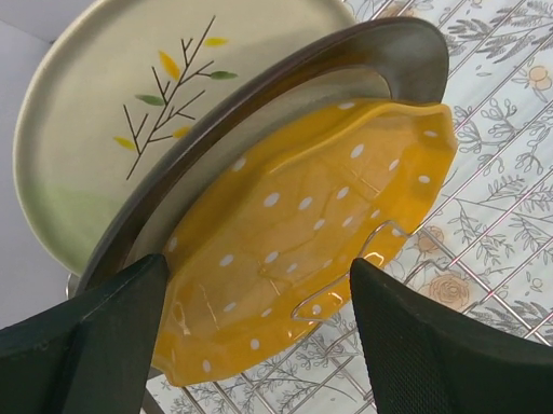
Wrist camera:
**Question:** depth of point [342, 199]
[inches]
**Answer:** 8.8in, roughly.

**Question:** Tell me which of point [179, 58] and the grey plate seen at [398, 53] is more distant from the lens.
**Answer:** It's point [179, 58].

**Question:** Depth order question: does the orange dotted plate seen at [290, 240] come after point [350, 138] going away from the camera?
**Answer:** yes

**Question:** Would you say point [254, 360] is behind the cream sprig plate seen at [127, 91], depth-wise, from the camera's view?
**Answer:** yes

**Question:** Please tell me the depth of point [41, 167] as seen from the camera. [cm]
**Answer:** Roughly 19.4cm from the viewpoint.

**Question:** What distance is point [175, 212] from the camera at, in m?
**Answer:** Around 0.151m.

